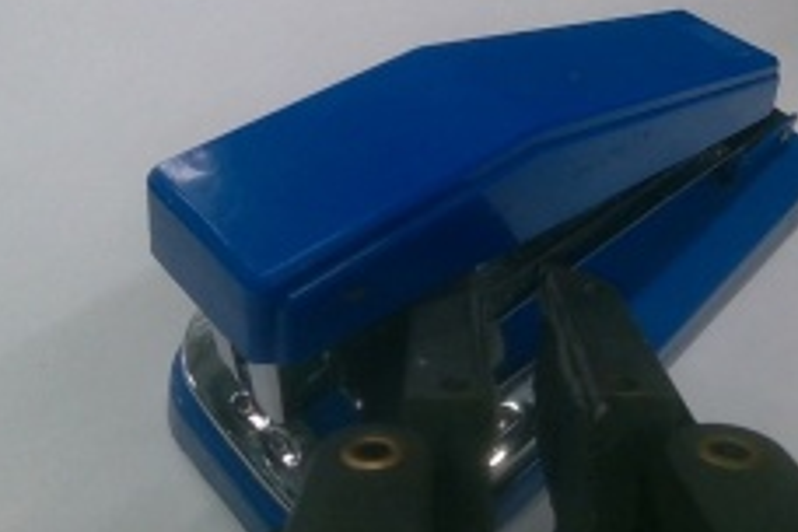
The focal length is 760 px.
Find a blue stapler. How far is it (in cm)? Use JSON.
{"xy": [586, 145], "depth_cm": 8.7}
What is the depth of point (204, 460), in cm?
11.6
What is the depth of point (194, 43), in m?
0.191
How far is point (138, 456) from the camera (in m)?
0.122
